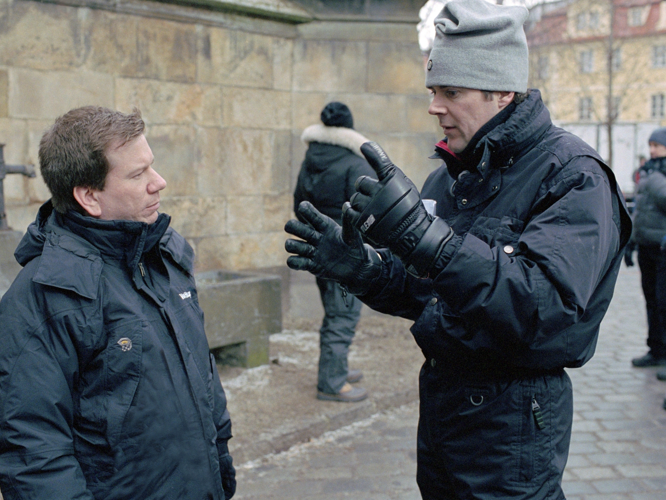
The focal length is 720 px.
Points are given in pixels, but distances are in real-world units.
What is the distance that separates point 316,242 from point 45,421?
92 cm

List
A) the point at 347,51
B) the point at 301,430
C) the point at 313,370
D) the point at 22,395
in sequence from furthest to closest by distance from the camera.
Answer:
the point at 347,51 → the point at 313,370 → the point at 301,430 → the point at 22,395

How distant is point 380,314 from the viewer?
778cm

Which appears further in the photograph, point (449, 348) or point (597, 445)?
point (597, 445)

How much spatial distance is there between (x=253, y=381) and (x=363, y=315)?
7.84ft

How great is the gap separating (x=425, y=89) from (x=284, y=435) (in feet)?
14.4

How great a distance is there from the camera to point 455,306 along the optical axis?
1735 millimetres

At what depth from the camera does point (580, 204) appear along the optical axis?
182cm

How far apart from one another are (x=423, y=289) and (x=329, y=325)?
2766 millimetres

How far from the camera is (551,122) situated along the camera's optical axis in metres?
2.21

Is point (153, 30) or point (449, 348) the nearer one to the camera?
point (449, 348)

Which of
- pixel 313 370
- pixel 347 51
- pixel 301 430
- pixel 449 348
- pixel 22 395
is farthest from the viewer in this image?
pixel 347 51

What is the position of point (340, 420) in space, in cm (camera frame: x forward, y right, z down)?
(476, 5, 112)

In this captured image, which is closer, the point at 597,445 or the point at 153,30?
the point at 597,445

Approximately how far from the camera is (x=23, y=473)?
5.30 feet

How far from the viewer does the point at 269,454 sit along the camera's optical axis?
14.1 ft

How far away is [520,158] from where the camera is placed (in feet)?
6.65

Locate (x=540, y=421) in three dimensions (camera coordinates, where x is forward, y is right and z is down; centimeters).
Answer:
(196, 56, 46)

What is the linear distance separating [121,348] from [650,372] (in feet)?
18.3

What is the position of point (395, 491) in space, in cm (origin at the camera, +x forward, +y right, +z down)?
(385, 33, 128)

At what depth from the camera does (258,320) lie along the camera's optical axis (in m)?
5.53

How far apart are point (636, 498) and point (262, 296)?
2.89m

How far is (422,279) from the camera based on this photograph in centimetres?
220
